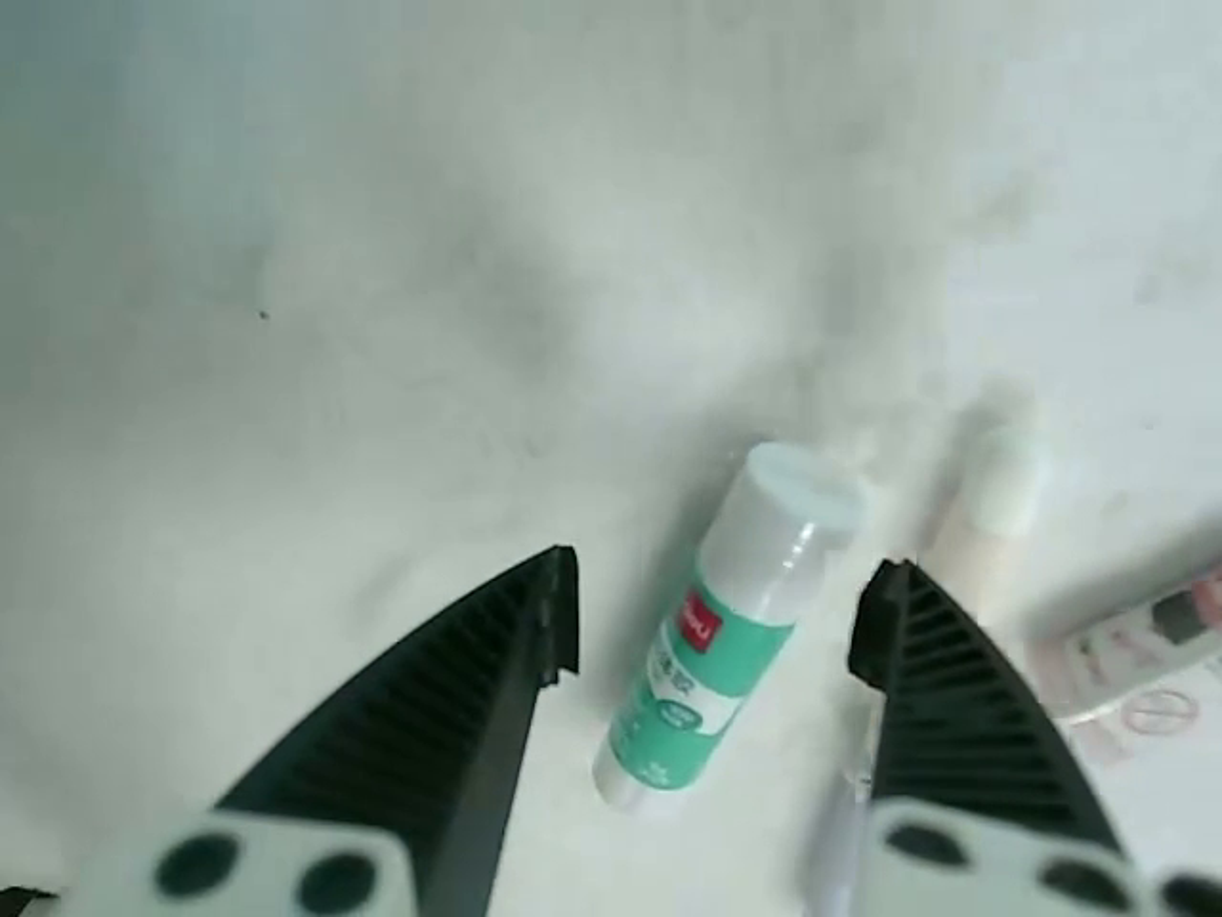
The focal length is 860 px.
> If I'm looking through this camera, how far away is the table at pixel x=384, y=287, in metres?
0.143
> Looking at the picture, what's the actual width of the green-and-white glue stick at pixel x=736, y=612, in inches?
0.8
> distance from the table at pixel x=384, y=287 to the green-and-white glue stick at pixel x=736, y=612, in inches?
3.1
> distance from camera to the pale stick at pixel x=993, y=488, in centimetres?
15.0
